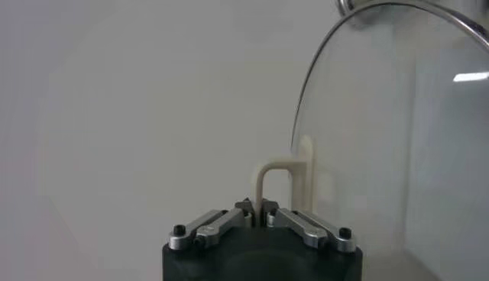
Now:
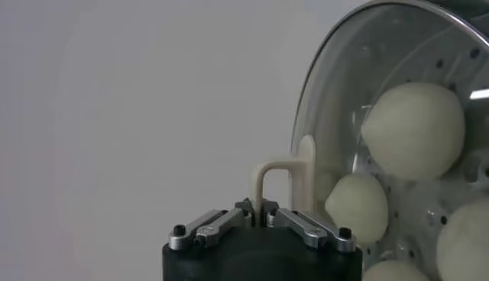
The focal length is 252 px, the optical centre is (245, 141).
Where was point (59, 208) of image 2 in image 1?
[115, 56]
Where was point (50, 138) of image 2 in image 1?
out of view
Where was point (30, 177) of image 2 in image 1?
[89, 27]
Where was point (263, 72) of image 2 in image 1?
out of view
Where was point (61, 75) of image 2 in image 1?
out of view
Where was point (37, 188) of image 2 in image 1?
[96, 38]
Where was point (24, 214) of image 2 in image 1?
[88, 63]
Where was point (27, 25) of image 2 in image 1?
out of view
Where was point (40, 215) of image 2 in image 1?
[101, 63]
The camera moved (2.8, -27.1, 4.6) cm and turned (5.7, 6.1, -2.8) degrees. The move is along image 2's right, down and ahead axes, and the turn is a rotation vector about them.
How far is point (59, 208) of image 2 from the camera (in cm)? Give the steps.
Match in image 1: (115, 56)
Lens distortion: small
Corrected for the turn = (115, 56) rotated by (-5.7, -6.1, 2.8) degrees = (88, 72)
Shift in y = 72 - 208 = -136 px
Pixels from centre = 72 - 141 = -69 px
Depth = (focal length * move down - pixels from centre * move ahead) / shift = (252 * (-27.1) - (-69) * 4.6) / (-136) = (-6829.2 - (-317.4)) / (-136) = -6511.8 / (-136) = 47.9 cm
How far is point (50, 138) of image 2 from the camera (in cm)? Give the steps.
Match in image 1: out of view, so can't triangulate
Depth by eye ~ 45.2 cm
